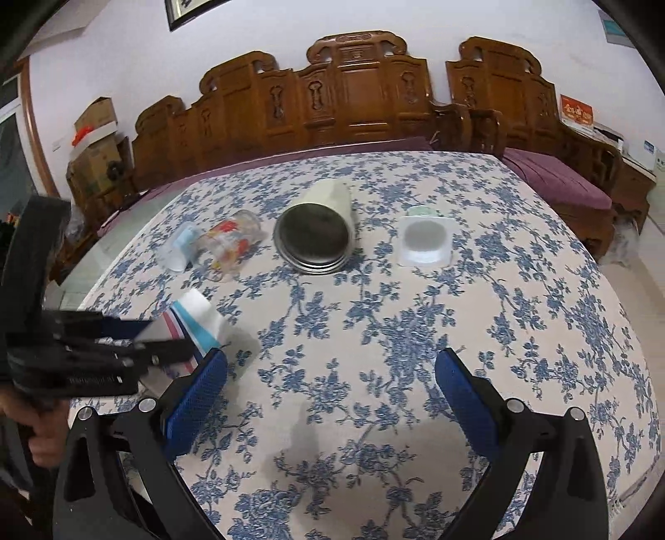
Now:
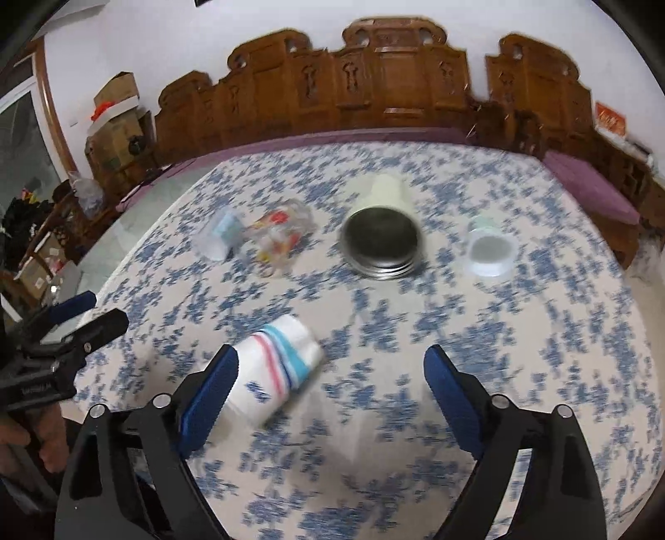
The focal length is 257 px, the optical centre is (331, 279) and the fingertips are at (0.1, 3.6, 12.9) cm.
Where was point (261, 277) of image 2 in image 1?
[213, 282]
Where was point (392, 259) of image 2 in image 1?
[326, 254]
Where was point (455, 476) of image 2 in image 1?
[392, 461]
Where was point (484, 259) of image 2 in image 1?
[422, 247]
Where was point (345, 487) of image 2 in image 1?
[277, 469]
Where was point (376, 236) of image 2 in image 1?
[309, 234]
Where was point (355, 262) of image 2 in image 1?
[292, 260]
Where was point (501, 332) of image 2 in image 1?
[441, 313]
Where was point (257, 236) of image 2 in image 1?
[211, 246]
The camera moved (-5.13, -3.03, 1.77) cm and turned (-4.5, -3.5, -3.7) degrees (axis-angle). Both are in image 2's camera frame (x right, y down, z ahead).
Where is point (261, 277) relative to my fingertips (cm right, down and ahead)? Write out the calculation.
In image 1: (213, 282)
Lens distortion: too large to triangulate
Depth ~ 32.1 cm
Right of the camera ~ -9.0 cm
Down from the camera ~ -0.3 cm
Offset = (right, down, depth) - fingertips = (-9.0, -0.3, 32.1) - (0.1, 3.6, 12.9) = (-9.1, -3.9, 19.2) cm
Between the fingers? no
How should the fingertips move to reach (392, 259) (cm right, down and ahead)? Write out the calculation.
In image 1: (326, 254)
Lens distortion: small
Corrected for the turn = (326, 254) rotated by (4.5, 3.5, 3.7) degrees = (344, 234)
Shift in x = 344 - 392 = -48 px
Pixels from centre = 344 - 331 = 13 px
Depth = (focal length * move right - pixels from centre * move ahead) / shift = (257 * (-5.13) - 13 * 1.77) / (-48) = (-1318.41 - 23.01) / (-48) = -1341.42 / (-48) = 27.9 cm
Right of the camera ~ 6.8 cm
Down from the camera ~ -2.3 cm
Offset = (right, down, depth) - fingertips = (6.8, -2.3, 27.9) - (0.1, 3.6, 12.9) = (6.7, -5.9, 15.0) cm
Between the fingers? no
